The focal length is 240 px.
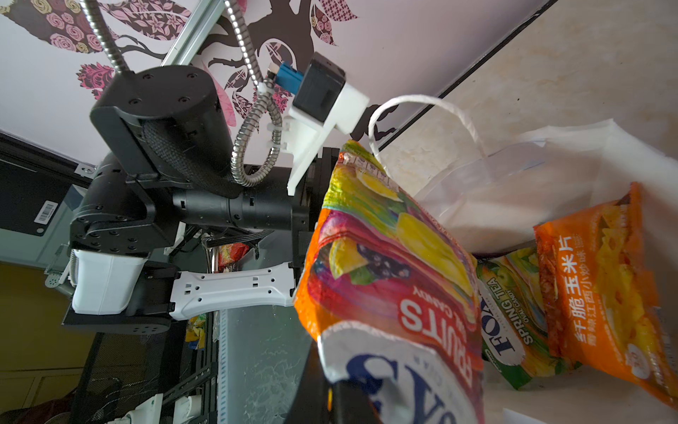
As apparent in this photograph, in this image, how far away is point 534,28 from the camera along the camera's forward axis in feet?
1.586

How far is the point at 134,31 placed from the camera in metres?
0.390

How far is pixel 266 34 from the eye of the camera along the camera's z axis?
0.442 metres

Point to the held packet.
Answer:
[385,275]

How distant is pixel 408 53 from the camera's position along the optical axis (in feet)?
1.760

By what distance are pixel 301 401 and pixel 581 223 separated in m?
0.283

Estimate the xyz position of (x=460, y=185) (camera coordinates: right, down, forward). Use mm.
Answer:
(127, -14, 229)

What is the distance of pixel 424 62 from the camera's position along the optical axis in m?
0.561

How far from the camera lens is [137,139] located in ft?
0.486

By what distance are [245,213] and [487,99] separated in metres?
0.535

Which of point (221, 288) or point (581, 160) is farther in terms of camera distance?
point (221, 288)

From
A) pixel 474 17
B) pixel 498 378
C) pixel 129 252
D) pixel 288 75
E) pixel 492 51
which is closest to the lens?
pixel 288 75

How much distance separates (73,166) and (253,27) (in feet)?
1.499

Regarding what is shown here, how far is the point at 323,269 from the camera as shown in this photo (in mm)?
83

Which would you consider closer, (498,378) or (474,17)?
(498,378)

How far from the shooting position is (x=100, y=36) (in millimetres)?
134

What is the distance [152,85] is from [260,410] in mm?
654

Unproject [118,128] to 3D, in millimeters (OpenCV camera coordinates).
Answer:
(-127, -41, 143)
